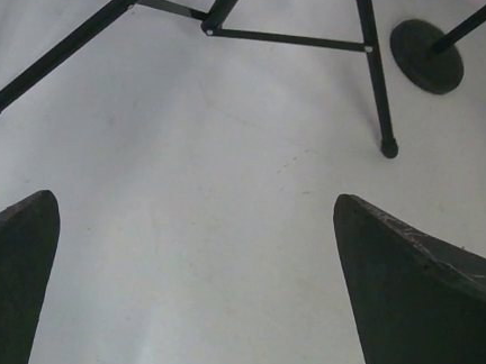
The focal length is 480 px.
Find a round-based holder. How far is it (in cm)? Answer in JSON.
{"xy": [432, 69], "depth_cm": 62.5}
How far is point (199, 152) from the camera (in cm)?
46.2
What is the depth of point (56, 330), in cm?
35.5
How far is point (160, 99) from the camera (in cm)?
46.9
